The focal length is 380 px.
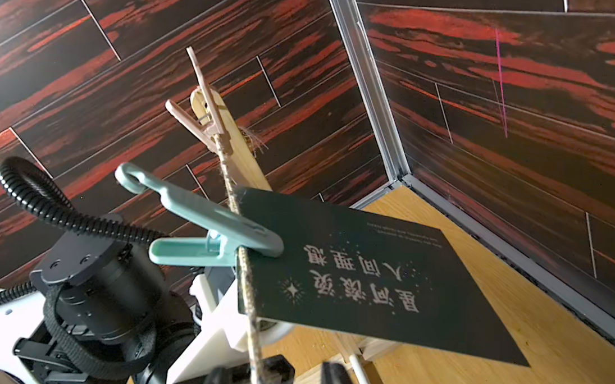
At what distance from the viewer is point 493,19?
435 mm

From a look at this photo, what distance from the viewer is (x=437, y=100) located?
64.0cm

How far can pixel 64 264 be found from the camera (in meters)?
0.218

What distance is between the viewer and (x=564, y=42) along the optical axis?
37.2 cm

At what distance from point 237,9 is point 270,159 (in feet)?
0.995

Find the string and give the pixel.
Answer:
(242, 270)

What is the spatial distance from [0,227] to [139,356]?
2.268 feet

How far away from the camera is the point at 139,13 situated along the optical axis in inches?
25.19

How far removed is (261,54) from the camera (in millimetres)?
747

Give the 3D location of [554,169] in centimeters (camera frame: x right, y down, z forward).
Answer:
(28.9, -2.7, 48.2)

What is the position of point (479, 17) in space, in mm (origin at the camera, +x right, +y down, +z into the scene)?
(196, -189, 451)

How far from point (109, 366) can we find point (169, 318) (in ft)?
0.150

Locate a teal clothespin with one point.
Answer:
(207,220)

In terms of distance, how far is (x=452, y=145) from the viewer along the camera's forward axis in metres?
0.676

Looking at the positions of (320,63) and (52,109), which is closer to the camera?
(52,109)

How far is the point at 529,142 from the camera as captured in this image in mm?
493

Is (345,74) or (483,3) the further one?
(345,74)

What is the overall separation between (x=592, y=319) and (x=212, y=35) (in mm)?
724
